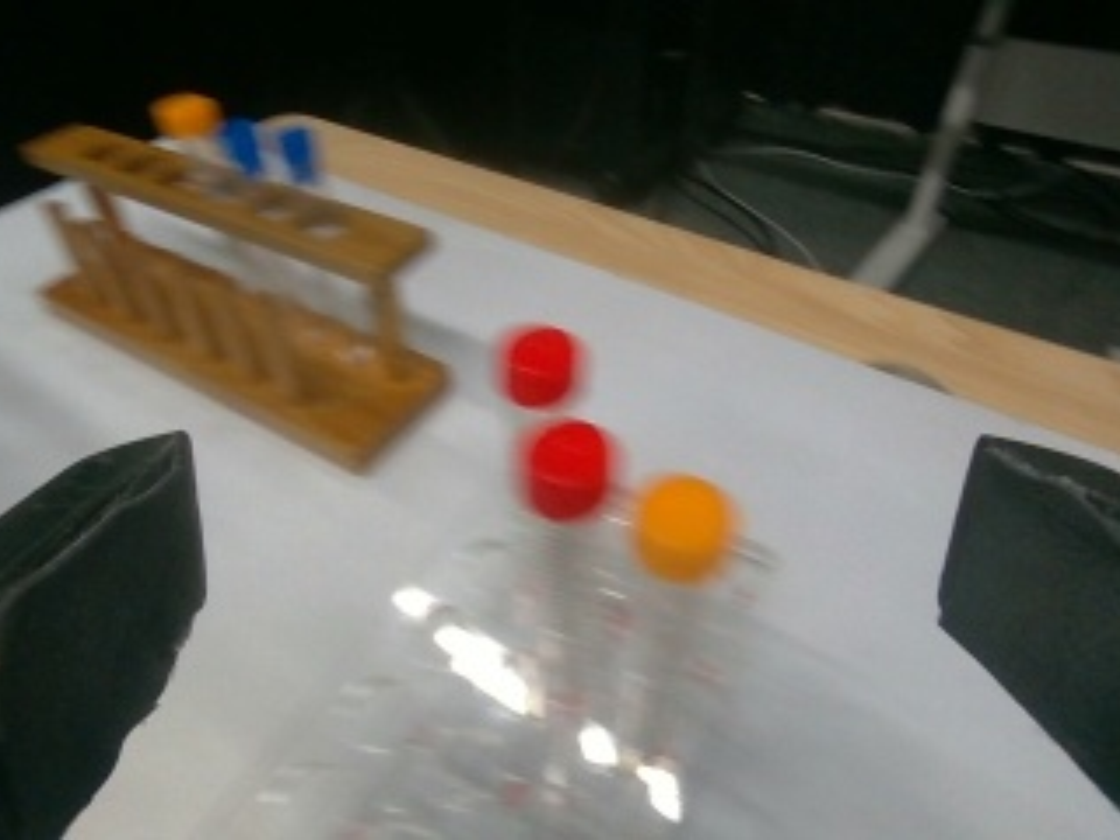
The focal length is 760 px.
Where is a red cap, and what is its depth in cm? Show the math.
Position in the image: (568, 453)
Opposite edges: (568, 421), (568, 519)
Size in pixels = 519 - 421 = 98 px
Actual size ≈ 2.1 cm
Depth = focal length · actual size / size in pixels = 760 · 2.1 / 98 = 16.3 cm
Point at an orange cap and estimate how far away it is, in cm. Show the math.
Position in the image: (687, 523)
Opposite edges: (686, 477), (686, 582)
Size in pixels = 582 - 477 = 105 px
Actual size ≈ 2.1 cm
Depth = focal length · actual size / size in pixels = 760 · 2.1 / 105 = 15.2 cm
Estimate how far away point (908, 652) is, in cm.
25.6
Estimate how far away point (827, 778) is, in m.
0.228
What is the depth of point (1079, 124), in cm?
132.4
